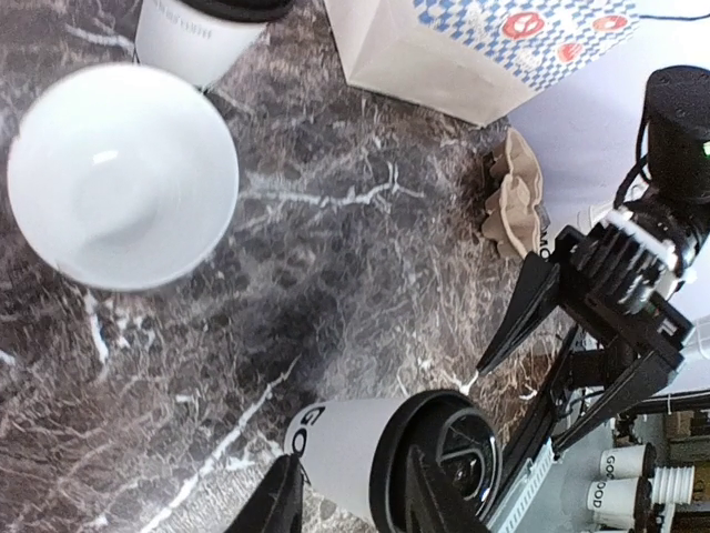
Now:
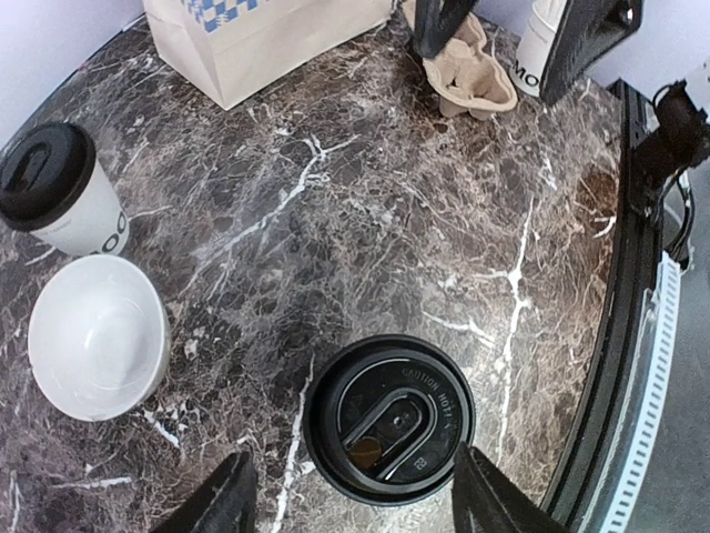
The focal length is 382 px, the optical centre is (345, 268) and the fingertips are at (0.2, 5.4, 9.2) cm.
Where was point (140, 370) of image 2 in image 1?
[121, 246]
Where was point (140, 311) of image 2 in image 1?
[177, 187]
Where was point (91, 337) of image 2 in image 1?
[107, 159]
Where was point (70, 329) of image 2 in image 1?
[94, 127]
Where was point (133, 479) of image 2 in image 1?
[18, 364]
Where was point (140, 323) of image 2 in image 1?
[165, 198]
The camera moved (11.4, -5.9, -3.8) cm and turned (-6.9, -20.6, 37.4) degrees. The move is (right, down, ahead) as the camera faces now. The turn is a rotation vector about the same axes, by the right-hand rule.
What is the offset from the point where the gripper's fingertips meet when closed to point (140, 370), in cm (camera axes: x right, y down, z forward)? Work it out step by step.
Same point in image 1: (121, 246)
Lens distortion: too large to triangulate
Depth ~ 25.5 cm
Right of the camera ~ -15.7 cm
Down from the camera ~ 7.8 cm
Offset = (right, down, depth) - fingertips = (-15.7, 7.8, 25.5) - (0.2, 5.4, 9.2) = (-15.9, 2.4, 16.3) cm
Between the fingers? no
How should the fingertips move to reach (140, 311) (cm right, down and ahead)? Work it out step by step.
Same point in image 1: (177, 187)
Lens distortion: too large to triangulate
Depth ~ 26.1 cm
Right of the camera ~ -15.7 cm
Down from the camera ~ 3.3 cm
Offset = (right, down, depth) - fingertips = (-15.7, 3.3, 26.1) - (0.2, 5.4, 9.2) = (-15.9, -2.1, 16.9) cm
Between the fingers? no
